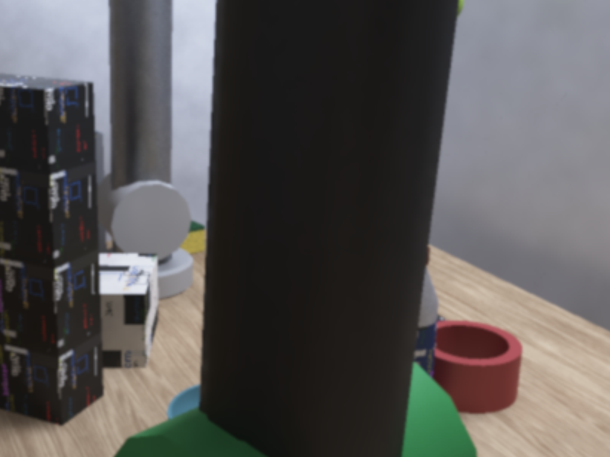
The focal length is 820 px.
<question>Checking: how far is the box at pixel (x=128, y=307) from my camera right now? Round it.</question>
<answer>~79cm</answer>
<question>Camera-to-spot at pixel (x=247, y=209) range? Round it.</question>
<answer>~26cm</answer>
<question>Let me know the depth of the spot at pixel (x=362, y=245). Round it.</question>
<answer>~26cm</answer>
<question>The spot at pixel (x=416, y=395) is how far from the box at pixel (x=128, y=307)? Round it.</question>
<answer>~51cm</answer>
<question>Which is nearer to the camera, would you say: the spot at pixel (x=49, y=158) or the spot at pixel (x=196, y=233)?</question>
<answer>the spot at pixel (x=49, y=158)</answer>
